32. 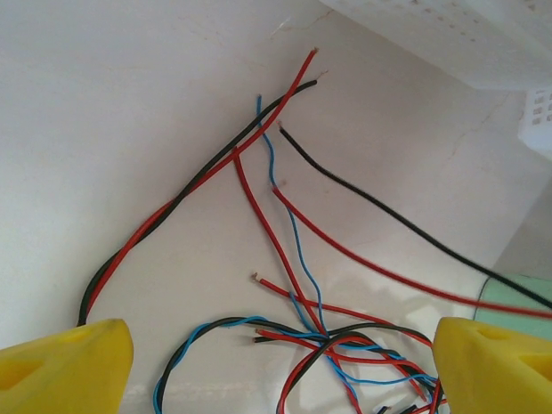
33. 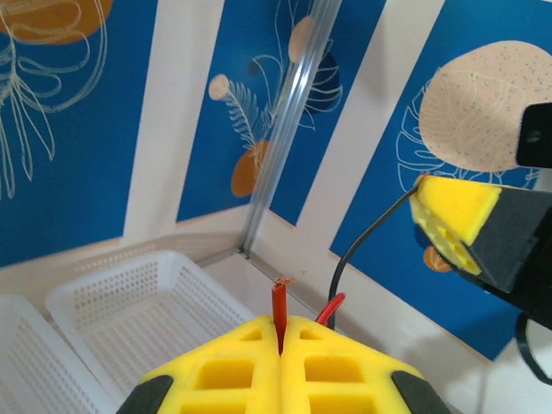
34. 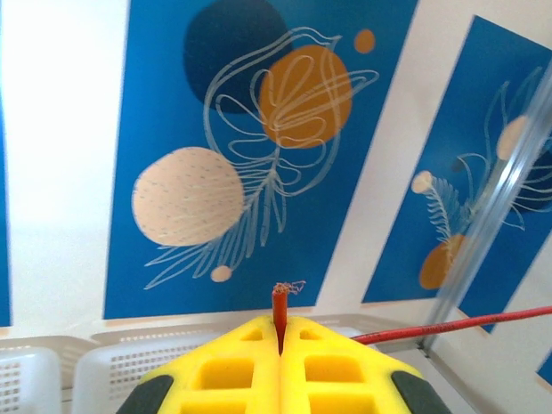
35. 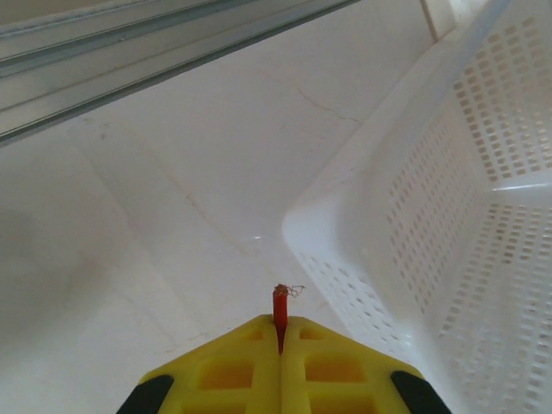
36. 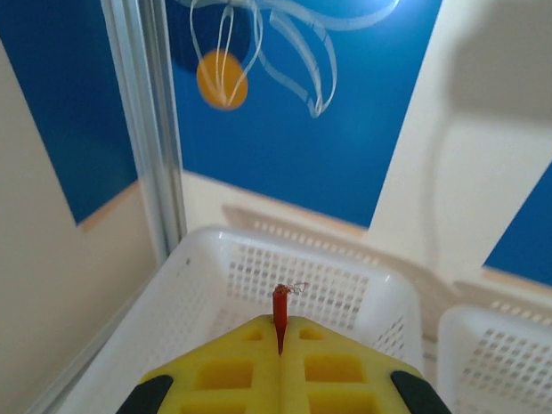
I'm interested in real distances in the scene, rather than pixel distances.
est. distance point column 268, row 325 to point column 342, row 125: 29 centimeters
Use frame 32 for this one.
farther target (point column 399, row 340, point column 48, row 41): point column 399, row 340
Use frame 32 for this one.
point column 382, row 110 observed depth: 26 centimeters
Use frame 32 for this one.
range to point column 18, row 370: 7 centimeters
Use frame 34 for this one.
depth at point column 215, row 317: 67 centimeters
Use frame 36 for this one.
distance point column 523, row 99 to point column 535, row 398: 31 centimeters
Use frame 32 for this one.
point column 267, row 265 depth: 22 centimeters
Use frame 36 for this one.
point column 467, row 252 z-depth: 37 centimeters
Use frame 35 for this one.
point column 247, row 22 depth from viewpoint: 24 centimeters
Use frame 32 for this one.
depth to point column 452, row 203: 31 centimeters
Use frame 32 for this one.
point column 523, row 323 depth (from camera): 30 centimeters
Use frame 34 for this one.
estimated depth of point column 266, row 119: 54 centimeters
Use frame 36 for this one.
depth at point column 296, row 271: 42 centimeters
